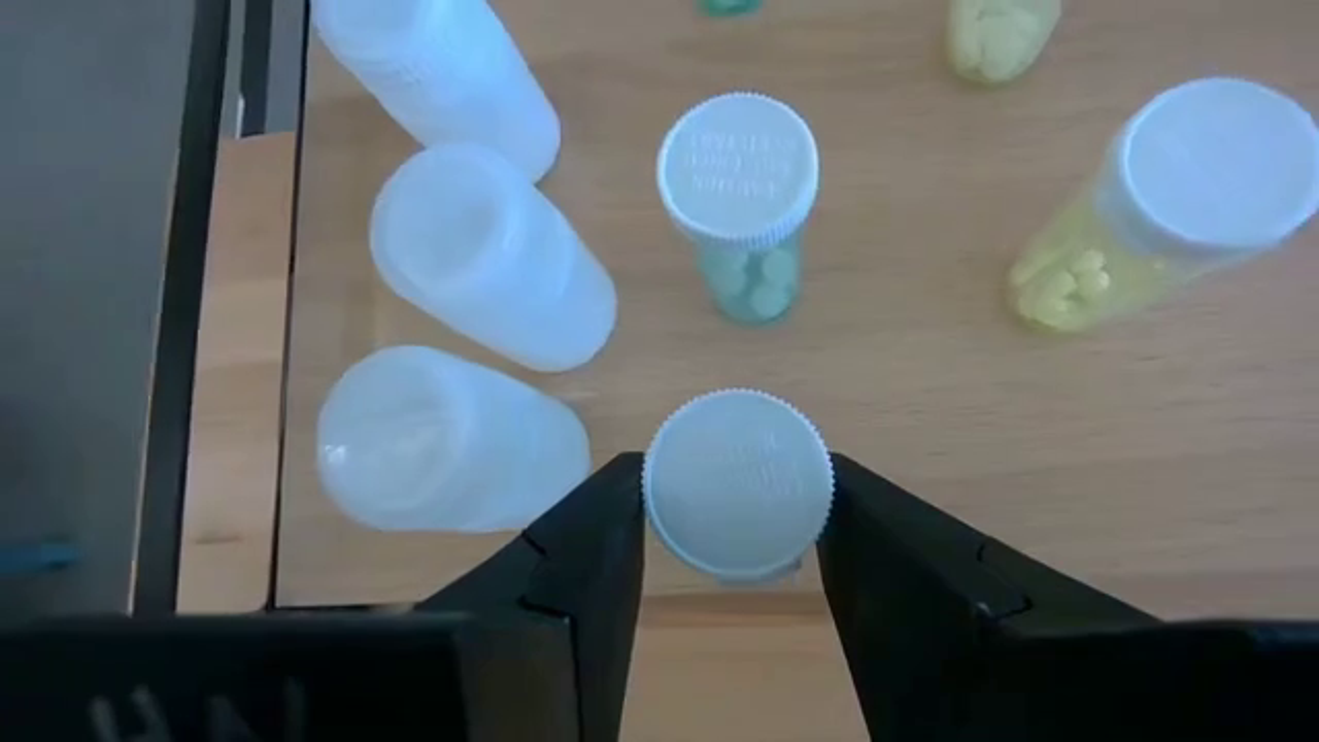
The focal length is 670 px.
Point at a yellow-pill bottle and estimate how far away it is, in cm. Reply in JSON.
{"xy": [1165, 203], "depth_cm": 9.6}
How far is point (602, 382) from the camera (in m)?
0.17
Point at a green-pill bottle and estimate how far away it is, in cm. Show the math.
Pixel: (736, 196)
Edge pixels: (659, 189), (806, 220)
Size in pixels = √((806 - 659)² + (220 - 189)²) = 150 px
Real size ≈ 2.5 cm
Depth = focal length × real size / size in pixels = 670 × 2.5 / 150 = 11.2 cm
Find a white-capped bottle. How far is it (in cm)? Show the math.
Pixel: (736, 481)
Edge pixels: (654, 439), (823, 529)
Size in pixels = √((823 - 654)² + (529 - 439)²) = 191 px
Real size ≈ 2.7 cm
Depth = focal length × real size / size in pixels = 670 × 2.7 / 191 = 9.5 cm
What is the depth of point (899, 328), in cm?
16.0
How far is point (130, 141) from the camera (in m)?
1.50
